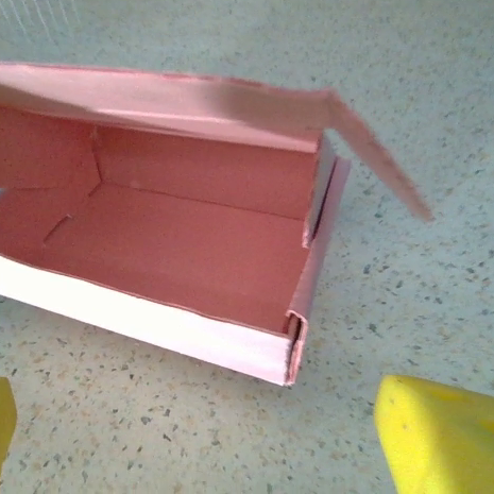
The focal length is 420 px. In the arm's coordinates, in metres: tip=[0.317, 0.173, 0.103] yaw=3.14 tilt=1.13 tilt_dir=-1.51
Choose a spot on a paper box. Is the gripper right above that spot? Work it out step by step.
Paper box: at (166, 250)
Spot straight below the gripper: (224, 472)
Offset right in the picture ~ -0.025 m
Offset up in the picture ~ 0.106 m
Picture right, in the arm's axes = (cos(yaw), sin(yaw)) = (cos(3.14), sin(3.14)) = (-1.000, 0.002)
Picture up, in the arm's axes = (-sin(yaw), cos(yaw)) = (-0.002, -1.000)
Move = offset right * picture right + offset up * picture up = -0.025 * (-1.000, 0.002) + 0.106 * (-0.002, -1.000) = (0.025, -0.106) m
Goal = tip + move = (0.317, 0.173) + (0.025, -0.106) = (0.342, 0.067) m
Distance to move = sqrt(0.025**2 + (-0.106)**2) = 0.109 m
Lined up (within 0.02 m)? 0.109 >= 0.02, so no
